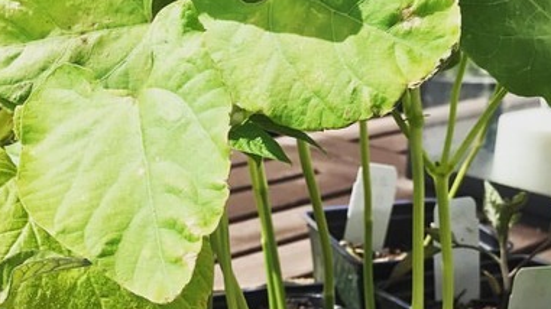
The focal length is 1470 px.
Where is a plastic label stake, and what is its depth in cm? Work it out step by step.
Pixel: (462, 251)
Endpoints: (457, 299), (466, 198)
Apparent span = sqrt((466 - 457)^2 + (299 - 198)^2) = 101 px
Physical span ≈ 5.1 cm
Depth = focal length * physical span / apparent span = 1470 * 5.1 / 101 = 74.2 cm
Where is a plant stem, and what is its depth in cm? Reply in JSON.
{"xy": [417, 283], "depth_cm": 59.0}
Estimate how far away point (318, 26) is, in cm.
48.7
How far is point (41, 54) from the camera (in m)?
0.492
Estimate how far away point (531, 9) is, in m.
0.534
